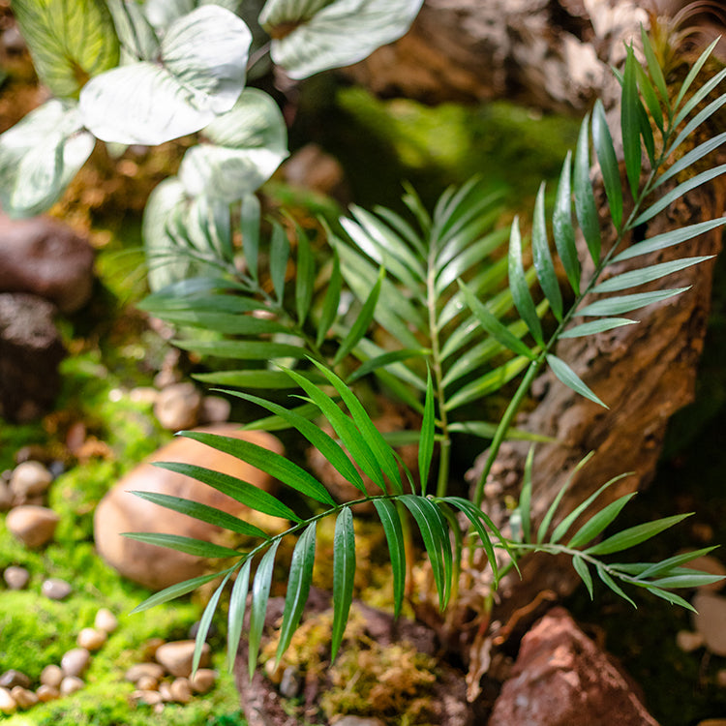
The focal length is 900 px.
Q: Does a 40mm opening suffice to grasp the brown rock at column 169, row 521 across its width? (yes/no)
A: no
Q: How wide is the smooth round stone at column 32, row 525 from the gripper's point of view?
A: around 28mm
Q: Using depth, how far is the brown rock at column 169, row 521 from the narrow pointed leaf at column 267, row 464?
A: around 188mm
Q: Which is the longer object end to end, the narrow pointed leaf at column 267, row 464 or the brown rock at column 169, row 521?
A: the brown rock
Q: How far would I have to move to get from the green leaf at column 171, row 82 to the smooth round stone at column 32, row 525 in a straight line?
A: around 305mm
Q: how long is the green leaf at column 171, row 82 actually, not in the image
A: around 99mm
